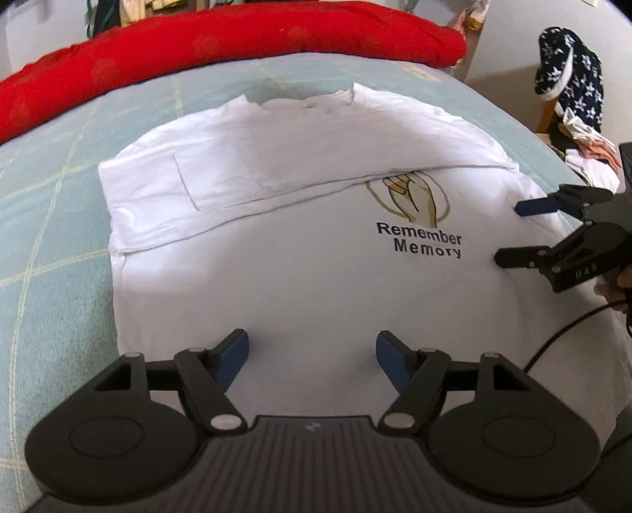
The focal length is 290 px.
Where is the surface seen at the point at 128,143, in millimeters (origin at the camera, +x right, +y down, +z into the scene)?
(-211, -140, 265)

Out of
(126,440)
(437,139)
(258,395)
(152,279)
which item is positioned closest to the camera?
(126,440)

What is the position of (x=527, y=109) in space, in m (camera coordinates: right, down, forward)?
(1.154, -0.851, 1.105)

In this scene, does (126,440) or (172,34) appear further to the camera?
(172,34)

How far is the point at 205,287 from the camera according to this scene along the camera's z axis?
16.3 centimetres

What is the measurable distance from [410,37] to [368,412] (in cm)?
85.3

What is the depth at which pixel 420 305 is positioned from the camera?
17.4 centimetres

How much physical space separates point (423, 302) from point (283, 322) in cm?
8.8

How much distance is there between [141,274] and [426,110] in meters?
0.437

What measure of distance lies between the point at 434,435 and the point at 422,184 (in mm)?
235

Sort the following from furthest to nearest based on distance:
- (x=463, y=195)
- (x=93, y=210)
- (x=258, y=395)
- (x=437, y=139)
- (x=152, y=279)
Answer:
1. (x=437, y=139)
2. (x=463, y=195)
3. (x=93, y=210)
4. (x=152, y=279)
5. (x=258, y=395)

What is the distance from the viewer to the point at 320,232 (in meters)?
0.198

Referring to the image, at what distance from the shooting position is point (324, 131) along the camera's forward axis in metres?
0.284

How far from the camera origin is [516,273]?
0.203m

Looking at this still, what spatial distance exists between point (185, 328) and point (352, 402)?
0.317 ft

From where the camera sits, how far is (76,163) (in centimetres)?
24.0

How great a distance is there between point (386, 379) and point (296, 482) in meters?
0.114

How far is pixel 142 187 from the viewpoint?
209 millimetres

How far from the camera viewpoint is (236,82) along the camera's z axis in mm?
384

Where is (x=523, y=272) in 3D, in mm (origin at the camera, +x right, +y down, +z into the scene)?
(179, 5, 205)

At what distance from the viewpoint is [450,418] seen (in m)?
0.056

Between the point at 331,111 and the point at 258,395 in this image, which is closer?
the point at 258,395
